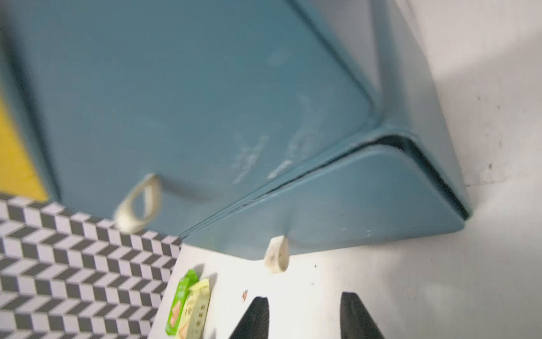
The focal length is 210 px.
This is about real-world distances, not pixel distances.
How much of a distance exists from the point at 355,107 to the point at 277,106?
0.056 ft

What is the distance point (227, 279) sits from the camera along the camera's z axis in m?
0.240

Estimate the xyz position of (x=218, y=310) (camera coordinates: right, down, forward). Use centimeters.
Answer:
(-5.7, 14.3, 23.0)

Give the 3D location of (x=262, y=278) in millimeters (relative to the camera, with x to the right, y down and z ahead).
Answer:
(-7, 92, 190)

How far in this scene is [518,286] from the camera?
70 mm

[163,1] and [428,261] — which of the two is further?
[428,261]

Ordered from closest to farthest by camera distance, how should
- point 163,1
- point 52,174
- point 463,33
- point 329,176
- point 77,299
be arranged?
point 163,1 → point 329,176 → point 52,174 → point 463,33 → point 77,299

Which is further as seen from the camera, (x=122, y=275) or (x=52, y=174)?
(x=122, y=275)

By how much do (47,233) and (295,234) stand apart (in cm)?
50.6

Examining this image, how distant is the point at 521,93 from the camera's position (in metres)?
0.091

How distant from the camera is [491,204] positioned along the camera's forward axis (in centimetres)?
8.4

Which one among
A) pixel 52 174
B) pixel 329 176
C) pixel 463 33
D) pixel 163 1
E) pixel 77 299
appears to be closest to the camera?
pixel 163 1

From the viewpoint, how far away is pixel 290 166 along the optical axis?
2.62 inches

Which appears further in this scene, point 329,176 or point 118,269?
point 118,269

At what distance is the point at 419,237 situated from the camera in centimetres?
10.1

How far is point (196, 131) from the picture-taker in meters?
0.058

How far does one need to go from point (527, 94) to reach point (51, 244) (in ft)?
2.030

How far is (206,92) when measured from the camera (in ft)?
0.157

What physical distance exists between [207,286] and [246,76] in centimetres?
27.4

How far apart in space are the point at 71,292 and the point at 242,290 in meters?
0.405

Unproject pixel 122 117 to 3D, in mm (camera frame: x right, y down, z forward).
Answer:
(-39, -12, 58)

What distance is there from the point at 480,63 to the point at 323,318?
0.524 feet

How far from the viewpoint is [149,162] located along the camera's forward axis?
2.83 inches
